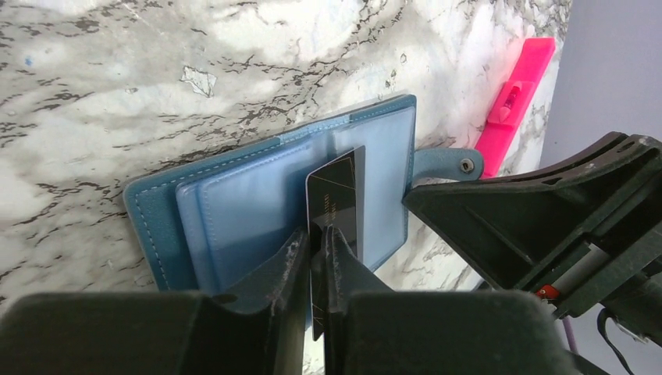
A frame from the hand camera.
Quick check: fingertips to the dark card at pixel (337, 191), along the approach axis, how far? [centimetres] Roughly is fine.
2 cm.
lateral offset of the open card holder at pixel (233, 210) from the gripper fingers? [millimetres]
Left 29 mm.
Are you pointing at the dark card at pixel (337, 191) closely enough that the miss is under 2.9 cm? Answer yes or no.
Yes.
